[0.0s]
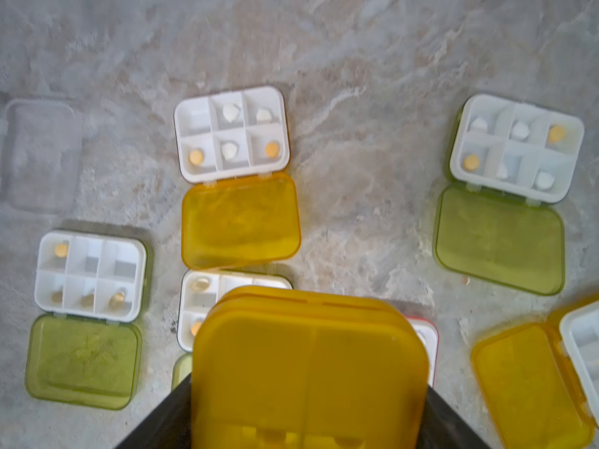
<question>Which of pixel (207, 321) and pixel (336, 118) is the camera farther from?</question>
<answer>Pixel (336, 118).</answer>
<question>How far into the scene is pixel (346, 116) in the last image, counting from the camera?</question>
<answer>23.7 cm.</answer>
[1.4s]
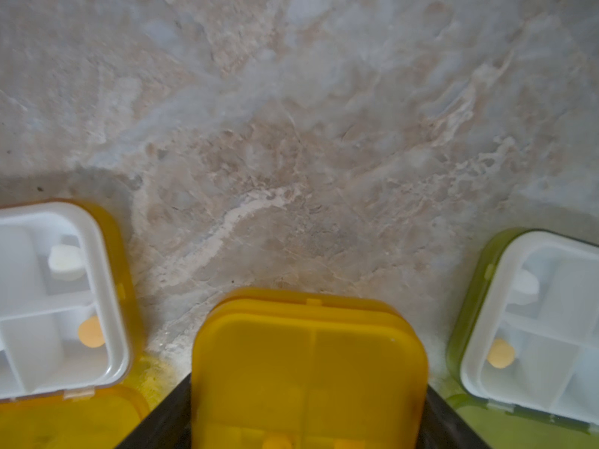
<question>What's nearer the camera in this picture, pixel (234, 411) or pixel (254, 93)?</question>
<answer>Pixel (234, 411).</answer>
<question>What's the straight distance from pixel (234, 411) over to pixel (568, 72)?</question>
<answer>17.7 cm.</answer>
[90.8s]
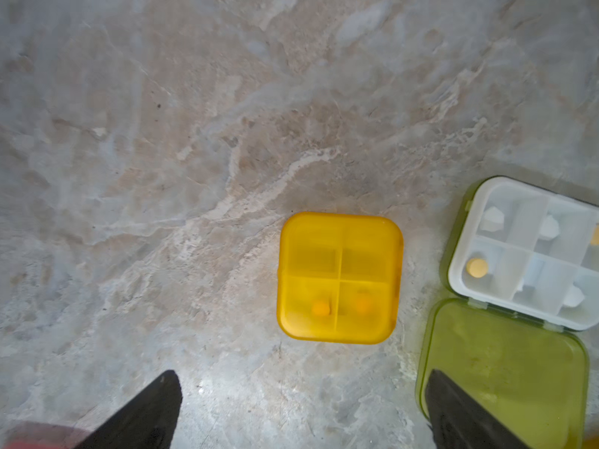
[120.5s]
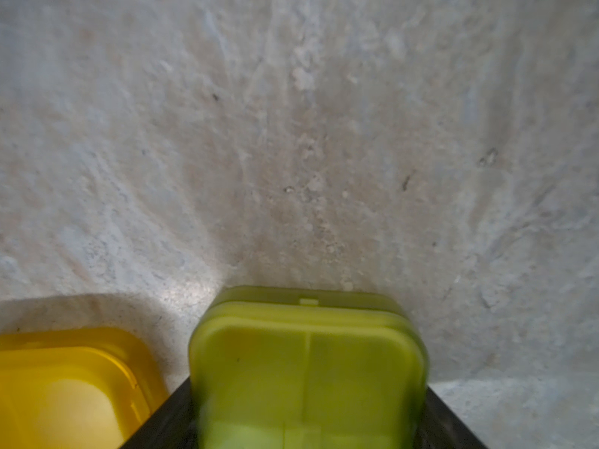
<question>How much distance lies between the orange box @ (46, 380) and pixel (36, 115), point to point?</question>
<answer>8.3 cm.</answer>
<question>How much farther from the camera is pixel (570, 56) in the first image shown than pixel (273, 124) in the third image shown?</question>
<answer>6.8 cm.</answer>
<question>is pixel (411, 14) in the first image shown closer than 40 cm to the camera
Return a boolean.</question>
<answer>True</answer>
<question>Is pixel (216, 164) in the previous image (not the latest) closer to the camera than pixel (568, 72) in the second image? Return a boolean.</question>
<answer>False</answer>
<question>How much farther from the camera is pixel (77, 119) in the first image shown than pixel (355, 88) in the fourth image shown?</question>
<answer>17.6 cm.</answer>
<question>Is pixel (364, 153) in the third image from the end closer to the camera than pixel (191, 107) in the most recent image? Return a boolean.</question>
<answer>False</answer>
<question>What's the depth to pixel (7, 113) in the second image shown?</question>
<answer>10.2 cm.</answer>
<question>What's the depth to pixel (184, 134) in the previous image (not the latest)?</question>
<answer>16.8 cm.</answer>
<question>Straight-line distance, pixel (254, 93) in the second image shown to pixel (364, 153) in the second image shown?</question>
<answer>5.1 cm.</answer>
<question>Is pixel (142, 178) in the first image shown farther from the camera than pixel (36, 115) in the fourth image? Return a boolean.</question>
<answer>True</answer>
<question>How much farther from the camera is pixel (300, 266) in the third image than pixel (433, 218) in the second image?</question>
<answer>4.1 cm.</answer>
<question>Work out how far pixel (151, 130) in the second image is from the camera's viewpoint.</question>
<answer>10.5 cm.</answer>
